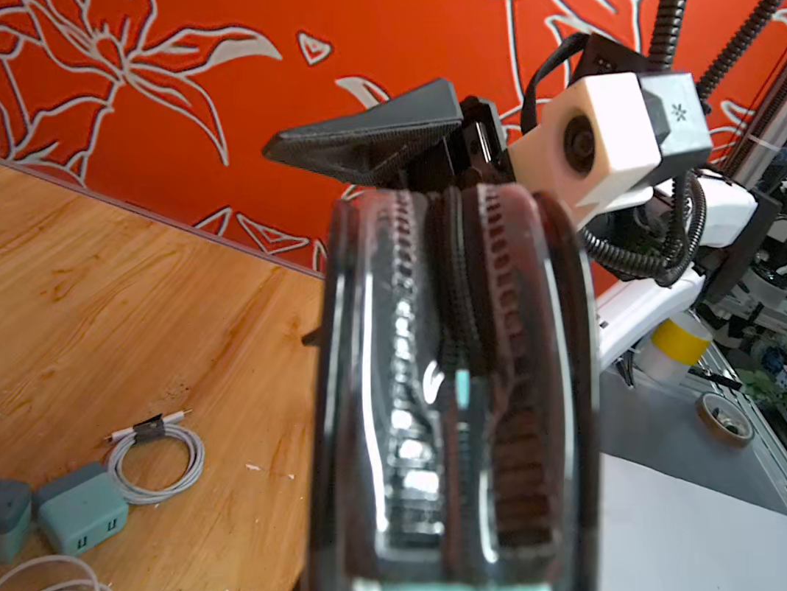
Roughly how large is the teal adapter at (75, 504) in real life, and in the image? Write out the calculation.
Real size ≈ 5.0 cm
Endpoints: (60, 477), (98, 544)
Size in the image = √((98 − 60)² + (544 − 477)²) = 77 px
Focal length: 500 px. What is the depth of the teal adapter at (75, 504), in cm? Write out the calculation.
Depth = focal length × real size / size in the image = 500 × 5.0 / 77 = 32.5 cm
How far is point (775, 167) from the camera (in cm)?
66.0
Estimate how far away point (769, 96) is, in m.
0.647
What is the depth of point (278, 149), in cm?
19.3
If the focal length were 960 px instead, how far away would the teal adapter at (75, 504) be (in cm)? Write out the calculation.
Depth = focal length × real size / size in the image = 960 × 5.0 / 77 = 62.3 cm
